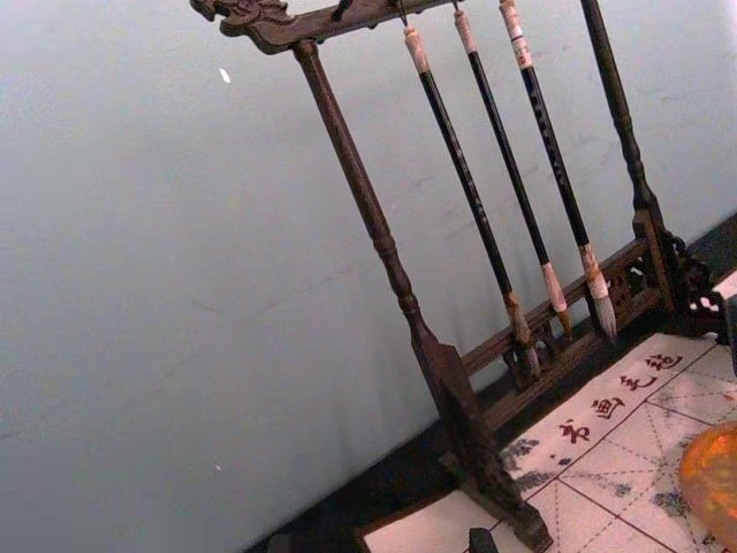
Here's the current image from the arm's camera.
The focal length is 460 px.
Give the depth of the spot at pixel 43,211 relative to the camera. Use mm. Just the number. 314
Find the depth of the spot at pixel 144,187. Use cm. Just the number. 33.2
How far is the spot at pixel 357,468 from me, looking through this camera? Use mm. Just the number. 422
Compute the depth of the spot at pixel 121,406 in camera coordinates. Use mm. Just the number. 355
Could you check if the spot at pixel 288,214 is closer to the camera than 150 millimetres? no
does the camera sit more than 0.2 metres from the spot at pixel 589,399 yes
